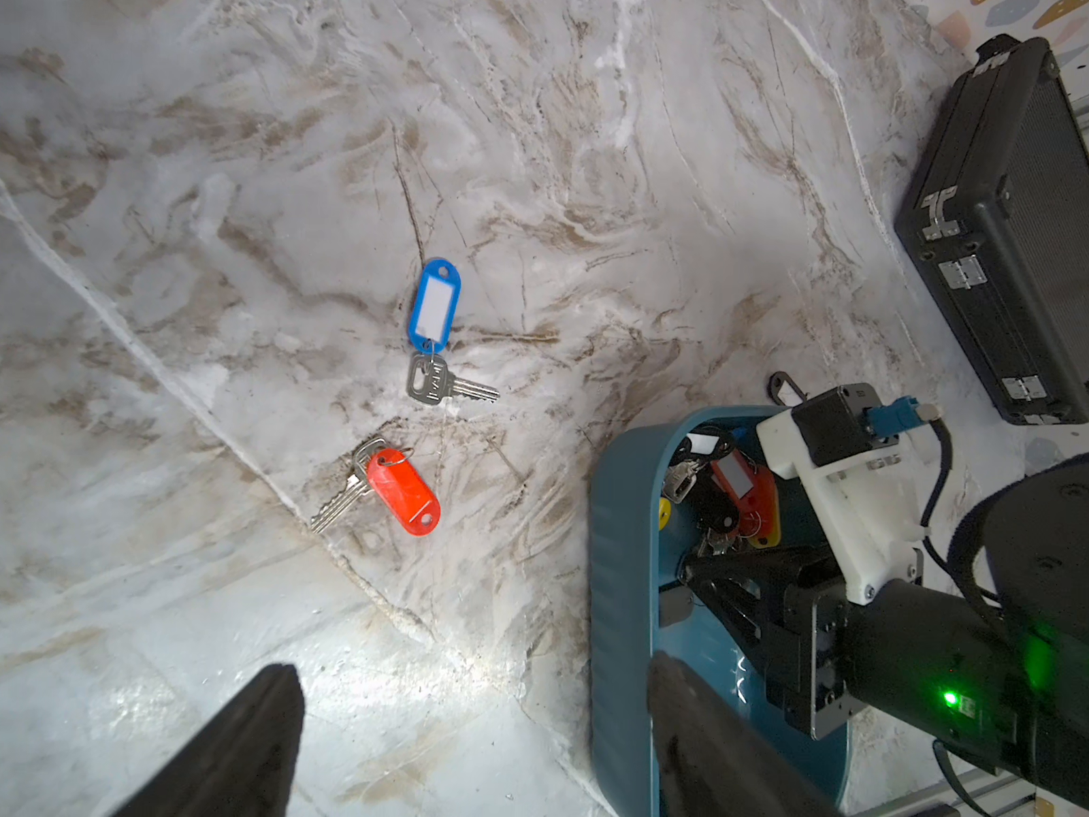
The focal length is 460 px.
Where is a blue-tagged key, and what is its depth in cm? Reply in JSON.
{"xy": [440, 279], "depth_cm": 23.9}
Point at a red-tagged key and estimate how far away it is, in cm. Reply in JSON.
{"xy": [399, 486], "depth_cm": 22.7}
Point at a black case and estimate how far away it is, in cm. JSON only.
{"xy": [1007, 233], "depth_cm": 38.1}
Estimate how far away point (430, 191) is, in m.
0.240
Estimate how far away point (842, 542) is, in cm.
21.0
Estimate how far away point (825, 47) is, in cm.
38.1
